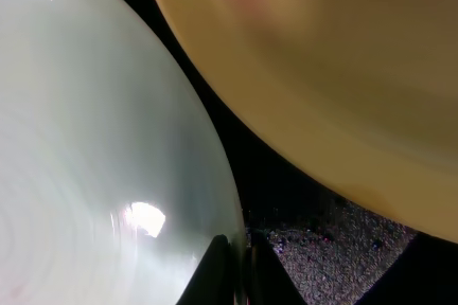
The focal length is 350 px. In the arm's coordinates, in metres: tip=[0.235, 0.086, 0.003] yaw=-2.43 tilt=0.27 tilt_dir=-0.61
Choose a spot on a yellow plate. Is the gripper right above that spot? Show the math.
Yellow plate: at (372, 72)
Going straight down, the gripper lands at: (229, 261)
Error right in the picture ≈ 0.036 m
Error up in the picture ≈ 0.051 m
Picture right, in the arm's axes = (cos(yaw), sin(yaw)) = (cos(-2.43), sin(-2.43)) = (-0.757, -0.653)
Picture up, in the arm's axes = (-sin(yaw), cos(yaw)) = (0.653, -0.757)
Move = error right × picture right + error up × picture up = 0.036 × (-0.757, -0.653) + 0.051 × (0.653, -0.757) = (0.006, -0.062) m
Goal = tip + move = (0.235, 0.086) + (0.006, -0.062) = (0.241, 0.024) m
Length of the move = √(0.006² + (-0.062)²) = 0.062 m
Lined up (within 0.02 m)? 0.062 ≥ 0.02, so no
